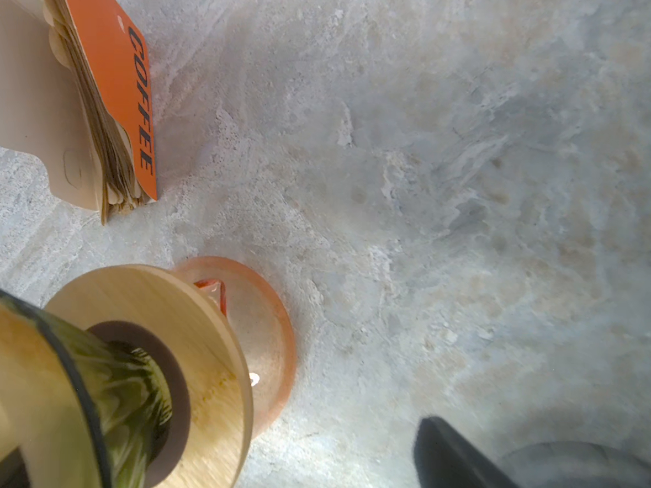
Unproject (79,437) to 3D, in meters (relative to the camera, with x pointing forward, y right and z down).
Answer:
(0.069, -0.050, 0.037)

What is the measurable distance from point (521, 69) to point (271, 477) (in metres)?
0.26

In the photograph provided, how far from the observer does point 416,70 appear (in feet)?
0.73

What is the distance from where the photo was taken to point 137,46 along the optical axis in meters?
0.22

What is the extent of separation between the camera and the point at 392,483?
22.3 centimetres

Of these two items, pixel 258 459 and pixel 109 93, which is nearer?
pixel 109 93

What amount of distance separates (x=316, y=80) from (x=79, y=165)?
167mm

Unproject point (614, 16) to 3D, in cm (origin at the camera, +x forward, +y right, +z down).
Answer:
(21.6, 14.0, -10.7)

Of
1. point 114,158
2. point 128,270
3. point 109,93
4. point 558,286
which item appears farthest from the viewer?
point 558,286

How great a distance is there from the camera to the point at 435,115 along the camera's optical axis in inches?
8.76

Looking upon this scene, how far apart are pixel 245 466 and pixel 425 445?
16.9 cm

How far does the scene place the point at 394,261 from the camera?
0.22 meters

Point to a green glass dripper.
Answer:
(122, 393)

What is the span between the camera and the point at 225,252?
0.763ft

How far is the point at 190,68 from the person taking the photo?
0.772 ft

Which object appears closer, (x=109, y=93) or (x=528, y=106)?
(x=109, y=93)

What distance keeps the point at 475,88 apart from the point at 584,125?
53 millimetres

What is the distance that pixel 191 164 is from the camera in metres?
0.23
